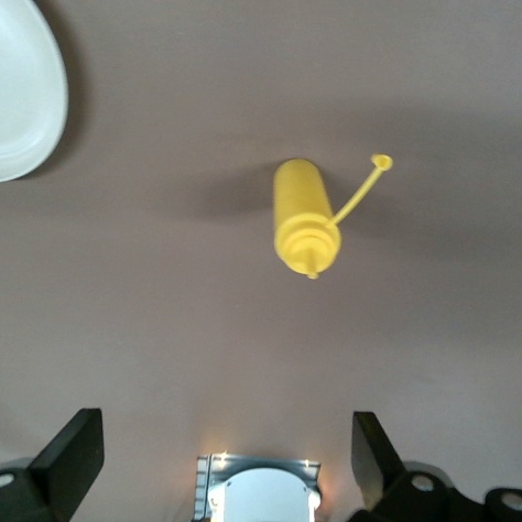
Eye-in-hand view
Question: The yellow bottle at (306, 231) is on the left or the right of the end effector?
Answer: right

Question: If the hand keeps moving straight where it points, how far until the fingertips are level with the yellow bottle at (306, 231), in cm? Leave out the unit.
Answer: 14.6

